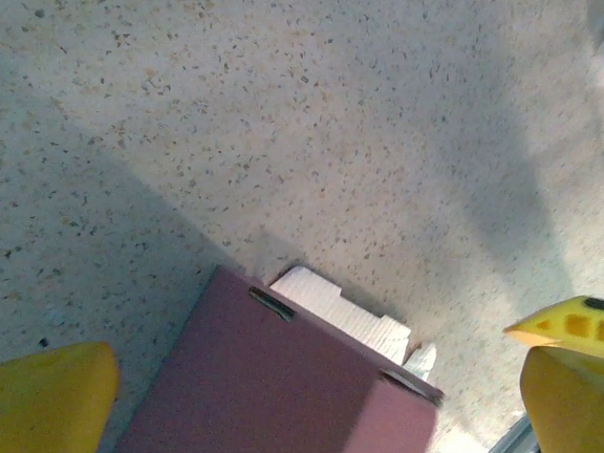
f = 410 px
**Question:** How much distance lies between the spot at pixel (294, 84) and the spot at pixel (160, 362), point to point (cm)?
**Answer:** 15.8 centimetres

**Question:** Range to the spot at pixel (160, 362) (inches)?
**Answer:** 8.0 inches

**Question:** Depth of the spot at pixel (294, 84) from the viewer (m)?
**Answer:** 0.219 metres

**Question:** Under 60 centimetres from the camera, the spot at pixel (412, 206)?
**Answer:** yes

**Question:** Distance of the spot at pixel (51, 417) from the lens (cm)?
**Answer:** 7.5 centimetres

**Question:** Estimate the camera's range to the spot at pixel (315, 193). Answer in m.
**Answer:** 0.234 metres

